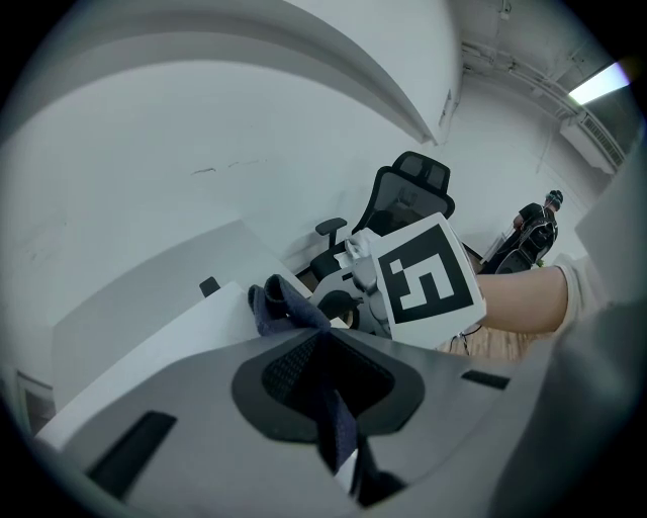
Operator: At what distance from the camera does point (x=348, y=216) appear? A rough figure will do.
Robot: 50 inches
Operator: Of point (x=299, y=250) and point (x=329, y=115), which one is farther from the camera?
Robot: point (x=299, y=250)
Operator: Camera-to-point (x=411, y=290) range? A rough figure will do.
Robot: 3 inches
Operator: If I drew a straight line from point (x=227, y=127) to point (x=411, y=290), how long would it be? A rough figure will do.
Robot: 23 inches
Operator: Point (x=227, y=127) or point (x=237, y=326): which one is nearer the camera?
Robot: point (x=237, y=326)
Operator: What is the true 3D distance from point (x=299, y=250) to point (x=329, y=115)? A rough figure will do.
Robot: 31 inches
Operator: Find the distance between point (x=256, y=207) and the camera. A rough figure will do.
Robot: 24 inches
